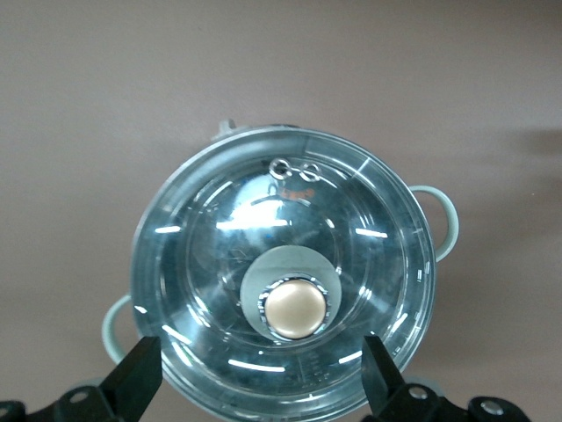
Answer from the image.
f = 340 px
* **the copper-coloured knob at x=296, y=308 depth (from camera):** 21.4cm
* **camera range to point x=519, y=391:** 44.3cm
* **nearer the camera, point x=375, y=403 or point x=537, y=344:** point x=375, y=403
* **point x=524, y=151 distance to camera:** 41.4cm
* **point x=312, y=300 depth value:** 21.4cm
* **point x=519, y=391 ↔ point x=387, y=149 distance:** 36.3cm
